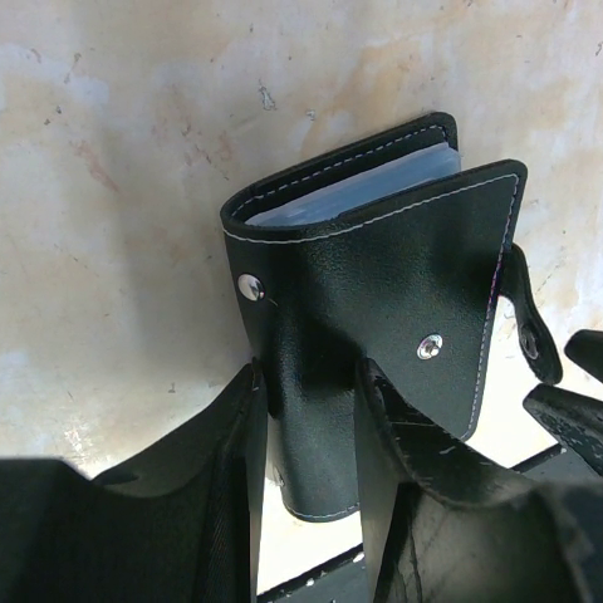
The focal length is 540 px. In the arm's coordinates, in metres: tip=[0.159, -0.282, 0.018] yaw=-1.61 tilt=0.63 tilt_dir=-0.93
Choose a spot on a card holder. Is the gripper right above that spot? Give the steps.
Card holder: at (368, 282)
Where the gripper would land: (309, 372)
Error right in the picture ~ 0.010 m
Error up in the picture ~ 0.029 m
Picture right, in the arm's axes = (cos(yaw), sin(yaw)) = (cos(-1.61), sin(-1.61)) = (-0.039, -0.999)
Picture up, in the arm's axes = (-sin(yaw), cos(yaw)) = (0.999, -0.039)
Move = error right * picture right + error up * picture up = 0.010 * (-0.039, -0.999) + 0.029 * (0.999, -0.039) = (0.029, -0.011) m
Target = tip + move = (0.159, -0.282) + (0.029, -0.011) = (0.188, -0.293) m
Distance to move = sqrt(0.029**2 + (-0.011)**2) = 0.031 m
Lined up (within 0.02 m)? 0.031 >= 0.02, so no
